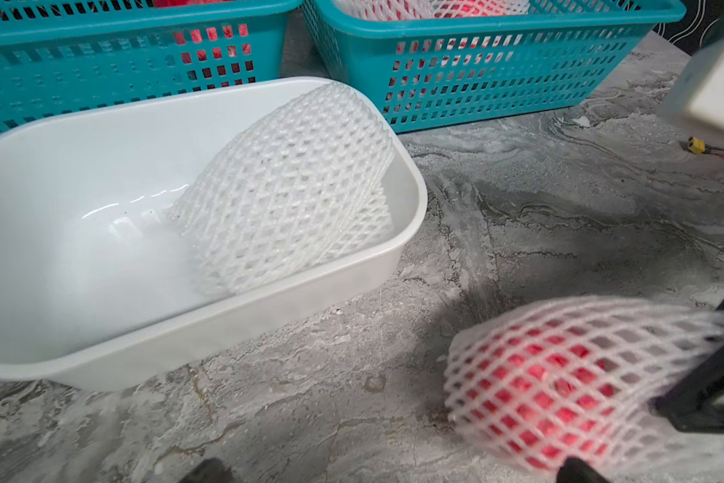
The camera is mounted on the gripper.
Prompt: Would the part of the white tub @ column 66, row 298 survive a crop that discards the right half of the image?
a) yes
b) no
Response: a

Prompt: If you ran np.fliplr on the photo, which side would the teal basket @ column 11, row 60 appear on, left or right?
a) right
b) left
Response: a

